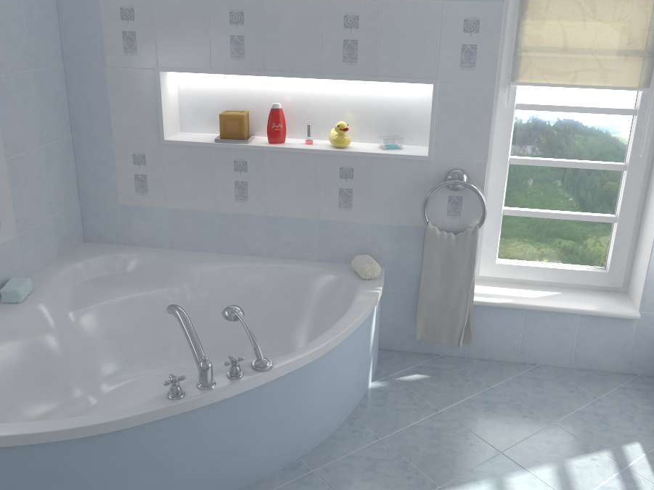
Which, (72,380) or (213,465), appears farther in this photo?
(72,380)

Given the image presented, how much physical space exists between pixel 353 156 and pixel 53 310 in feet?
4.78

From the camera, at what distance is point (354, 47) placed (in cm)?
277

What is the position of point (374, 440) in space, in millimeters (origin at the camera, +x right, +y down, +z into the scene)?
(190, 784, 2588)

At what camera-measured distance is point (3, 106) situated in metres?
2.64

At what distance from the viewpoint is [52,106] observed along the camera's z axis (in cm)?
297

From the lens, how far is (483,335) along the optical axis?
3.14 m

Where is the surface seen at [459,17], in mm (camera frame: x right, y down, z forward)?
(553, -947, 2651)

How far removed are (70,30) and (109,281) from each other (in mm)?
1176

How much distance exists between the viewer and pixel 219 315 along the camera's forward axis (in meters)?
3.06

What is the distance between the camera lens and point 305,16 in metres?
2.76

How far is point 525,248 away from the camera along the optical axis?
3.16 m

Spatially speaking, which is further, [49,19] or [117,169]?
[117,169]

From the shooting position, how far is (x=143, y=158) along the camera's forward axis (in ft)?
10.2

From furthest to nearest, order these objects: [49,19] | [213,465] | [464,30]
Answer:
[49,19] > [464,30] > [213,465]

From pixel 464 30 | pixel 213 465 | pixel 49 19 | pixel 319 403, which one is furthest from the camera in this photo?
pixel 49 19

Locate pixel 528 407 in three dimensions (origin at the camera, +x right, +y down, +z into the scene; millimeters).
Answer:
(883, 712, 2815)

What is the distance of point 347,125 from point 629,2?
1306 mm

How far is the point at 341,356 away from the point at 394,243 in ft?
2.36

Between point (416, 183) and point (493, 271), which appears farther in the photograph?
point (493, 271)

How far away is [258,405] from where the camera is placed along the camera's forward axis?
2.25m

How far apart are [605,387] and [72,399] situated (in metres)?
2.36

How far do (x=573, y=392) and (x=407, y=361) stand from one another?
77 cm
